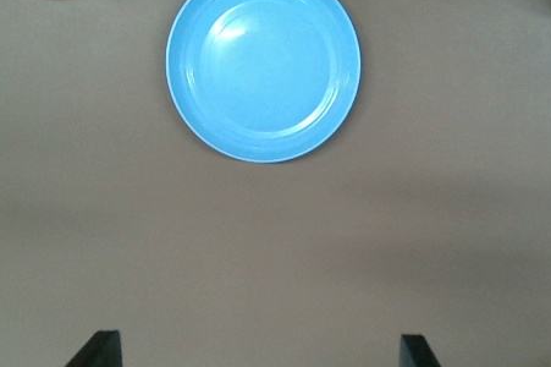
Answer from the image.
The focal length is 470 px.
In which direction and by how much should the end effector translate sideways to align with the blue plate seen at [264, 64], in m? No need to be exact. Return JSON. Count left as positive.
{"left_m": 0.02}
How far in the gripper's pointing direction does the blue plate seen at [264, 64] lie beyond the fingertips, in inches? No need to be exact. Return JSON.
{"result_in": 14}
